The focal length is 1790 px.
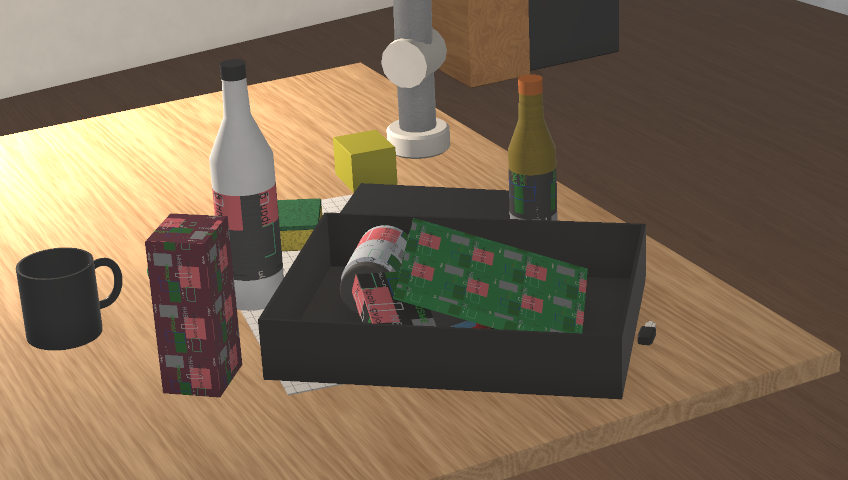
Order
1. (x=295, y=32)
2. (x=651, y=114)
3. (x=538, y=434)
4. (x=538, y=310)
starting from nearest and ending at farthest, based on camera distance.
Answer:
(x=538, y=434), (x=538, y=310), (x=651, y=114), (x=295, y=32)

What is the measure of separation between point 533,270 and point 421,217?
18.4 cm

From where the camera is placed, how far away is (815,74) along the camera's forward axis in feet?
17.368

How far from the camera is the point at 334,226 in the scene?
2237mm

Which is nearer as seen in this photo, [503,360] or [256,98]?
[503,360]

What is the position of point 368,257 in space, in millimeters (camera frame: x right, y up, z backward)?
(-65, -21, -2105)

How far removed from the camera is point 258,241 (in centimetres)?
212.8

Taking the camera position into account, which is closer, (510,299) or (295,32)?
(510,299)

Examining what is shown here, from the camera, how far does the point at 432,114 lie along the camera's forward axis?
2601 mm

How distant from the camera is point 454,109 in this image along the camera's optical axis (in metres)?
5.162

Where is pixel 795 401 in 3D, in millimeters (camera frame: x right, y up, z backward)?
(732, -318, -3529)

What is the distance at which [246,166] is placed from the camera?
2087mm

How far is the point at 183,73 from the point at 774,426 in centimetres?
271.0

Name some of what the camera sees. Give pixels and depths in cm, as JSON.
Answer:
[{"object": "plug", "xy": [647, 334], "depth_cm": 203.4}, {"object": "sponge", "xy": [298, 221], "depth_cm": 231.5}]

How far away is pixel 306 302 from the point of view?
84.70 inches

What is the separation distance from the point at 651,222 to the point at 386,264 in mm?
2336

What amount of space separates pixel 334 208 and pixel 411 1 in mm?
321

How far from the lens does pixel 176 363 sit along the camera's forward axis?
1.964 m
